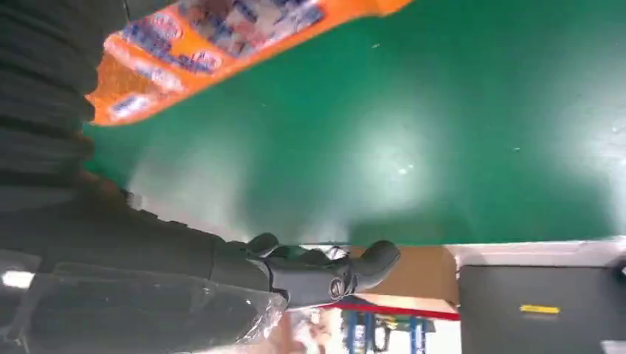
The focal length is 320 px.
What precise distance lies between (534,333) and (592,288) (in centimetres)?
16.8

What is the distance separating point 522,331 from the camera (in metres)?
0.739

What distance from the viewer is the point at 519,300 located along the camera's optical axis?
0.782 metres

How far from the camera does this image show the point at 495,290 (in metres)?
0.821

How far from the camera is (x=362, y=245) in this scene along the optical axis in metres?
0.796

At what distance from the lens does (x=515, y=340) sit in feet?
2.411

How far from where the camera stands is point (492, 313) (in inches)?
31.27

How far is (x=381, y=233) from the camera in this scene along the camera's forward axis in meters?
0.664

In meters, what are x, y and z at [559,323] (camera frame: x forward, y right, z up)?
(0.716, 0.557, -0.327)

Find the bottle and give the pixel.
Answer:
(215, 44)

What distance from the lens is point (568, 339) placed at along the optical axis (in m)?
0.692

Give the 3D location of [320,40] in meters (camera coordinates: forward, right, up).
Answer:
(0.216, 0.005, 0.094)
